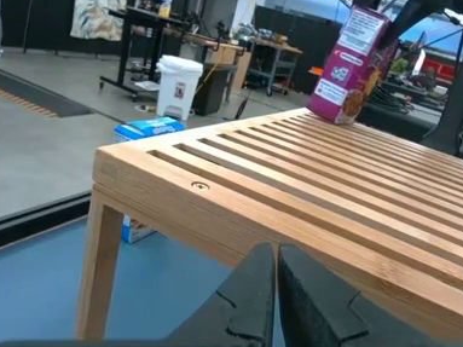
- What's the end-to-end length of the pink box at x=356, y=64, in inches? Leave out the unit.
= 4.4
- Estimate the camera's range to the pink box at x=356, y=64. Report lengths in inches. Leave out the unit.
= 15.5
